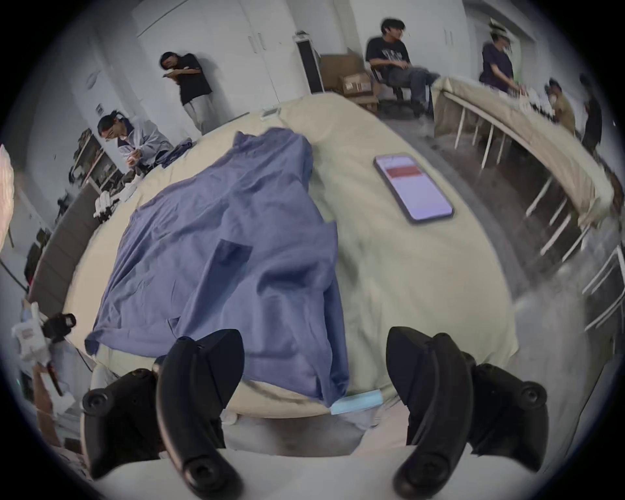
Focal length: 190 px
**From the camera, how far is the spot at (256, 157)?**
~37.3 centimetres.

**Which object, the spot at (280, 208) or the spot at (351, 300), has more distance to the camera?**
The spot at (280, 208).

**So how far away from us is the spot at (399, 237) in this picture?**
~21.3 centimetres.

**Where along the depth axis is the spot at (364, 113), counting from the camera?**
~46.2 centimetres.

